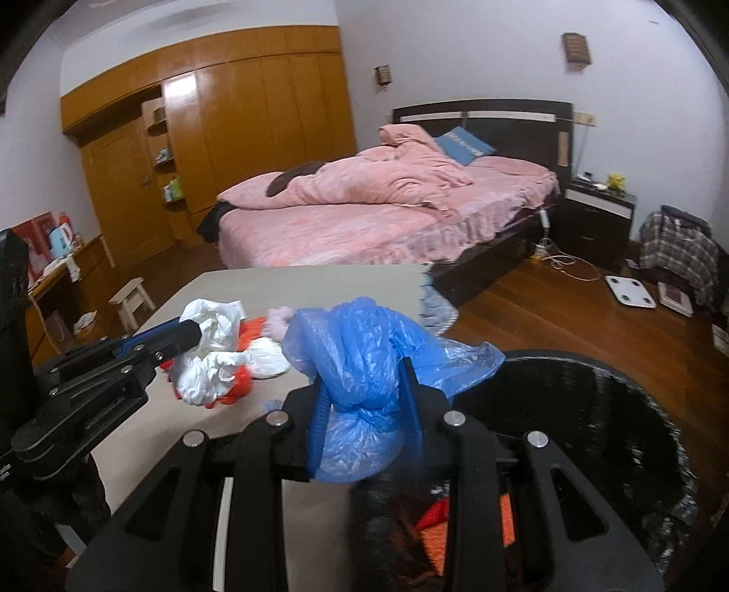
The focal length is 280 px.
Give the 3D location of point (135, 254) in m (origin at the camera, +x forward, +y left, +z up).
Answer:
(2.700, 3.025, 0.581)

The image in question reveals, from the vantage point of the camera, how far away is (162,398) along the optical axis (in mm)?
308

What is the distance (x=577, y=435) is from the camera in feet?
0.754

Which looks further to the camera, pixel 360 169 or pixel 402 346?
pixel 360 169

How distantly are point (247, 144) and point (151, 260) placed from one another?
190.5 centimetres

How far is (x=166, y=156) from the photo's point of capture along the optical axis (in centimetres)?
225.7

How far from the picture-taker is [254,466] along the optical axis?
56 mm

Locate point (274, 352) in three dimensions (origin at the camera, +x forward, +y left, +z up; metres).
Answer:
(0.329, 0.112, -0.066)

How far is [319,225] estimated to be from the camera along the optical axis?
0.989m

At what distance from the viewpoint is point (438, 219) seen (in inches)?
38.09

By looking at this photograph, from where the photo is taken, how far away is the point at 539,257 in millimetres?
1450

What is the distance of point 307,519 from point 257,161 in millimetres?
3397

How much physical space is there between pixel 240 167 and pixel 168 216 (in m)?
1.070

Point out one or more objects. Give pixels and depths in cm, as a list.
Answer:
- small stool [132, 296]: 146.8 cm
- black-lined trash bin [592, 410]: 22.4 cm
- knotted blue plastic bag [359, 345]: 10.7 cm

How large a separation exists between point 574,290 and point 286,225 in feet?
4.671

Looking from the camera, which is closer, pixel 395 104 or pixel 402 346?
pixel 402 346

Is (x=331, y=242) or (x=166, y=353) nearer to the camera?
(x=166, y=353)

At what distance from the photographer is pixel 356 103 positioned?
300.3 centimetres
